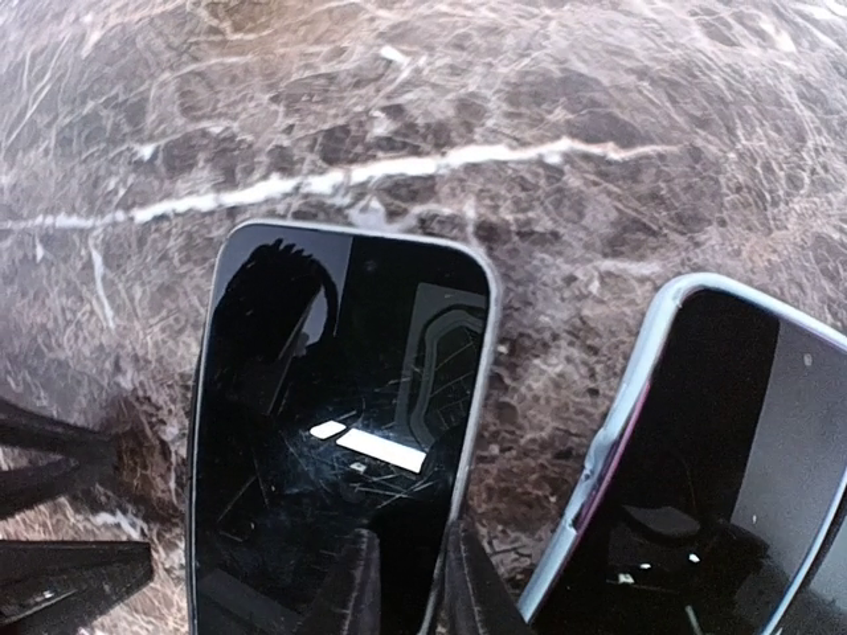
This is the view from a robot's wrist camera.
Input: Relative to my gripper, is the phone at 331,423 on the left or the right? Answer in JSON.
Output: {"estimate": "left"}
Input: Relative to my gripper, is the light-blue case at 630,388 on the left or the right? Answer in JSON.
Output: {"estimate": "right"}
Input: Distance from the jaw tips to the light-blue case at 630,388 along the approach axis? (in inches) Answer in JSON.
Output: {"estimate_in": 0.6}
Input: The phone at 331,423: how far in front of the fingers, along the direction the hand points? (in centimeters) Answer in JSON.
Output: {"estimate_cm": 2.7}
